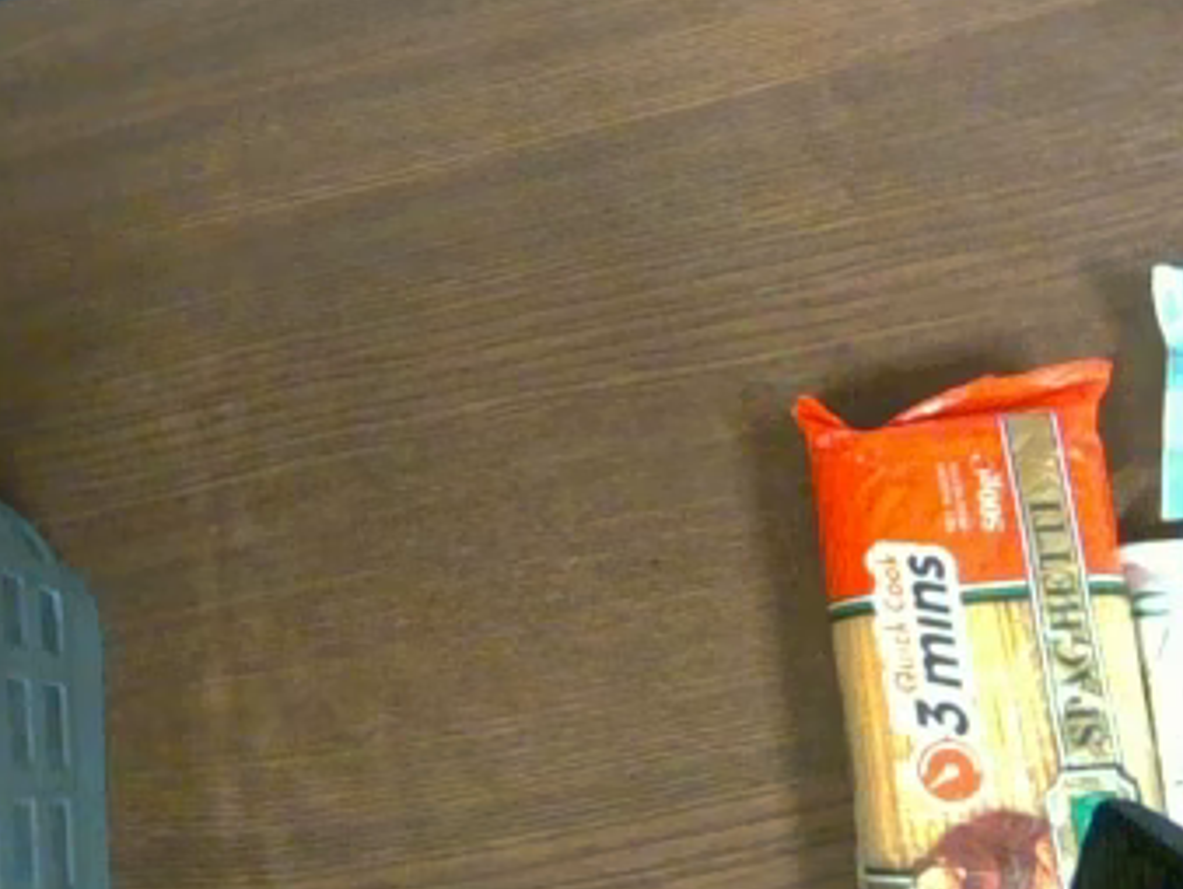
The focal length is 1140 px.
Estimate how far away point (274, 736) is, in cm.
39.4
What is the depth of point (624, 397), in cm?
40.0
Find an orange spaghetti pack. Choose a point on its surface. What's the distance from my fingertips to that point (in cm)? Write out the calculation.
Where the fingertips would meet: pixel (509, 873), depth ≈ 9.5 cm
Orange spaghetti pack: pixel (981, 610), depth ≈ 32.3 cm
Ahead = object depth − fingertip depth = 32.3 − 9.5 = 22.8 cm
Right of the fingertips ≈ 13.2 cm
Down from the fingertips ≈ 0.6 cm
Total distance = √(ahead² + right² + down²) = √(22.8² + 13.2² + 0.6²) = 26.4 cm
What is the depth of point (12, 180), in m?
0.481
